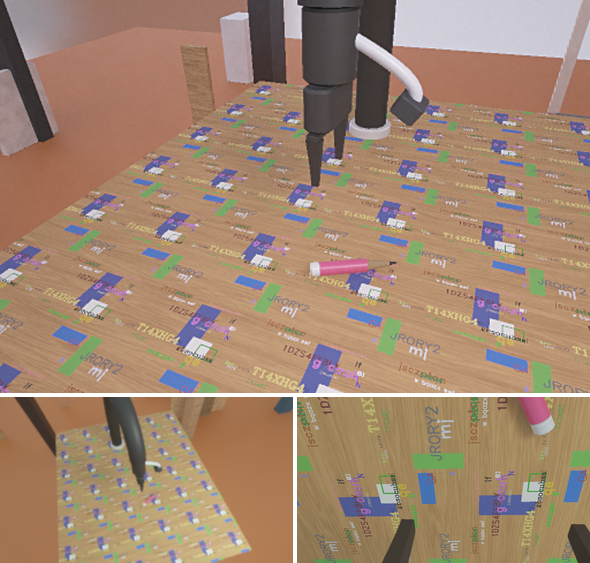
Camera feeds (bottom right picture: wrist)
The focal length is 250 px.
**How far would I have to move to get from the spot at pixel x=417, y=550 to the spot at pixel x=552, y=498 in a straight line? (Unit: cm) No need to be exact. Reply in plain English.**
The spot at pixel x=552, y=498 lies at a distance from the spot at pixel x=417, y=550 of about 18 cm.

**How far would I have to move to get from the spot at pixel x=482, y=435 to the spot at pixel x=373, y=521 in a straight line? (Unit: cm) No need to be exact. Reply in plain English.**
The spot at pixel x=373, y=521 lies at a distance from the spot at pixel x=482, y=435 of about 16 cm.

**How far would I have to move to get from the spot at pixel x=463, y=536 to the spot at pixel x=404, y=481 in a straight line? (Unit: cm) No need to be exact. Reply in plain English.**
The spot at pixel x=404, y=481 lies at a distance from the spot at pixel x=463, y=536 of about 10 cm.

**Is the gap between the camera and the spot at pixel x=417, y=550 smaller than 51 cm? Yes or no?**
Yes

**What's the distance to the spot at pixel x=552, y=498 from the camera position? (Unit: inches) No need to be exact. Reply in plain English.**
Seen from the camera, the spot at pixel x=552, y=498 lies at a depth of 10 in.

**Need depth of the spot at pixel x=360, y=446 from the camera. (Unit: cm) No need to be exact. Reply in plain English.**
The camera is separated from the spot at pixel x=360, y=446 by 24 cm.

